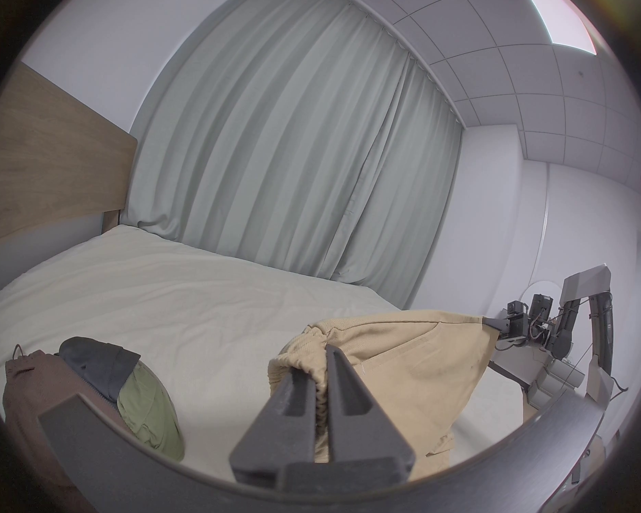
Q: Depth estimate for pixel (468,268), please.
A: Approximately 1.56 m.
Q: Looking at this photo, is pixel (359,295) farther from the camera than pixel (439,130)?
A: No.
Q: From the camera, how far is pixel (413,285)?
A: Approximately 1.94 m.
